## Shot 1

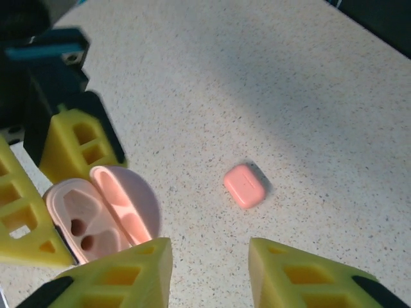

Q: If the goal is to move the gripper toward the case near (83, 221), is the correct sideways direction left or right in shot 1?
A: Left
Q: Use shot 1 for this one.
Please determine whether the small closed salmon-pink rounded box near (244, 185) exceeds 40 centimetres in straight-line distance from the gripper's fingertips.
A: No
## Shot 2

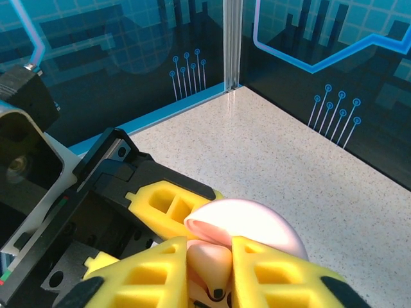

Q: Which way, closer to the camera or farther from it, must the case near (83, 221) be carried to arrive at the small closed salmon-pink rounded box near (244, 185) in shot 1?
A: Farther
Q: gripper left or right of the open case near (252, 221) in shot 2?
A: Left
